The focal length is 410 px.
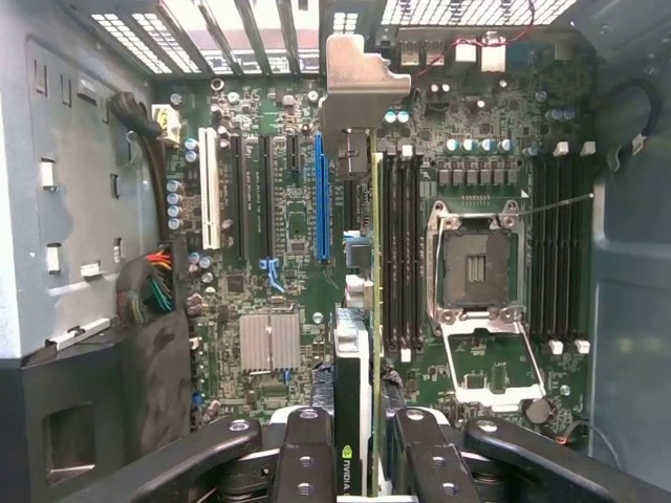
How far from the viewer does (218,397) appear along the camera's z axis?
31.8cm

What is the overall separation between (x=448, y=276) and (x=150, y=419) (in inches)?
8.69

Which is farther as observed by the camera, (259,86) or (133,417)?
(259,86)

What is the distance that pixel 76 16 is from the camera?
0.670 feet

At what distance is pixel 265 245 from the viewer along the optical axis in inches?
12.14

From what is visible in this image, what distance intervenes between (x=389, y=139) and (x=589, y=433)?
0.910ft

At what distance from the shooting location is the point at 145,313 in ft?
0.813

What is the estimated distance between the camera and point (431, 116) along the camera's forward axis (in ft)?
1.004

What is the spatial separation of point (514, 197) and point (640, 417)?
17.1 cm

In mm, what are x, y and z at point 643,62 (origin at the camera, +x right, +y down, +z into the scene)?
(194, -122, 257)

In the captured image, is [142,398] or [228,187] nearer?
[142,398]

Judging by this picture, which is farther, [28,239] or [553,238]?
[553,238]

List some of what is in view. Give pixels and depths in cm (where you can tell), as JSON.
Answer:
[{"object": "motherboard", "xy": [283, 262], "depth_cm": 31.1}, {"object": "gpu", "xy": [356, 388], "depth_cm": 12.3}, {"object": "silver end bracket", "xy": [356, 73]}, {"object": "empty processor socket", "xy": [476, 268], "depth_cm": 31.4}]

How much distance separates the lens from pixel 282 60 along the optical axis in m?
0.273

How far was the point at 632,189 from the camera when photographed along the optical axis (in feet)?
0.912

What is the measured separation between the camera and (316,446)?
90 millimetres

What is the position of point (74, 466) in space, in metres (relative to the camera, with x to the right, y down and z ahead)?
(-0.117, 0.095, 0.184)

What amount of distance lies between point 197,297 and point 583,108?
32.3cm
